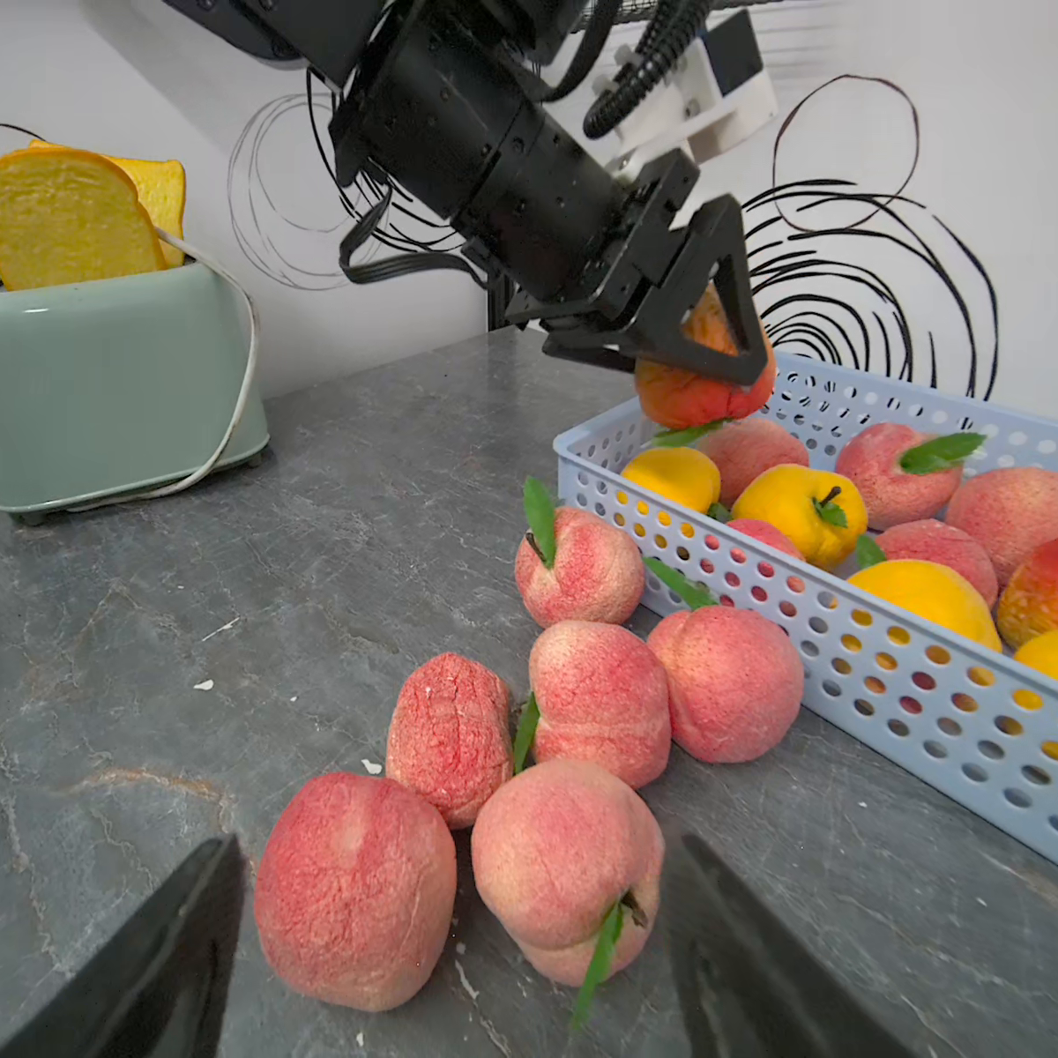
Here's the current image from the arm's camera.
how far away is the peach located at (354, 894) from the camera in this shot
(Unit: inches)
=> 7.6
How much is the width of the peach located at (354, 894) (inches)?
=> 2.7
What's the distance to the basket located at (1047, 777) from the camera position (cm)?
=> 24.1
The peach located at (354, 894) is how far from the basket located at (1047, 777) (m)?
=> 0.280
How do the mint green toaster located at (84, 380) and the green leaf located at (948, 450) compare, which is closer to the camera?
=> green leaf
